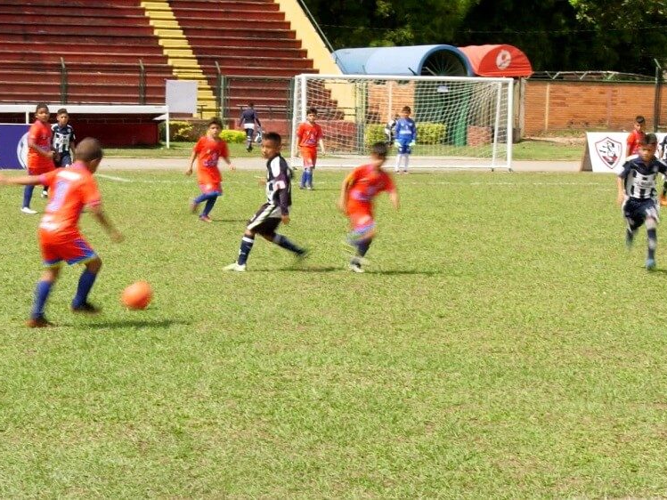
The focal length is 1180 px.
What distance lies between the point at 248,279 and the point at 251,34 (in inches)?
1359

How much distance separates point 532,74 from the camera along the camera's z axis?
5263cm

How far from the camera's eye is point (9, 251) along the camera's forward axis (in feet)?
46.4

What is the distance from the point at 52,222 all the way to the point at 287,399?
2891 millimetres

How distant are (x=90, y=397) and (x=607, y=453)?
3.22 m

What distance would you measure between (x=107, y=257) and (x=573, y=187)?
1487 cm

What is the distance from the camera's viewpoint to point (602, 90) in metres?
49.0

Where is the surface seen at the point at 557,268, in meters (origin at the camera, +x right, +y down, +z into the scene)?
(2.60, 0.21, 13.71)

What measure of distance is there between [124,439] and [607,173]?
26491 mm

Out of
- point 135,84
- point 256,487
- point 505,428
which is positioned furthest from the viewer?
point 135,84

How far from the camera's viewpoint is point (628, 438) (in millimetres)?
6895

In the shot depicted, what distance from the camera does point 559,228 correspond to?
18.0 m

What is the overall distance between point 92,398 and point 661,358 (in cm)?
430

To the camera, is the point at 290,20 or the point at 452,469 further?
the point at 290,20

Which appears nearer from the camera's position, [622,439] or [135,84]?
[622,439]

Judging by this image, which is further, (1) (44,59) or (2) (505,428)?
(1) (44,59)

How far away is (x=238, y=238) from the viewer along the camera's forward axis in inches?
622

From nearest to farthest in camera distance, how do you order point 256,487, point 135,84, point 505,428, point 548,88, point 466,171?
point 256,487 < point 505,428 < point 466,171 < point 135,84 < point 548,88

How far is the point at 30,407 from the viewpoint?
23.8ft

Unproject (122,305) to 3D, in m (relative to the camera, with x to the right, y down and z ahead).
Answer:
(-1.91, 0.50, 10.64)

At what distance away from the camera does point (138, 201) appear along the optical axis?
67.8 feet

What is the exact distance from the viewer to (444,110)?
123 ft

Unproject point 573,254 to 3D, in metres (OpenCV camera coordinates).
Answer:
(3.03, 0.06, 14.89)
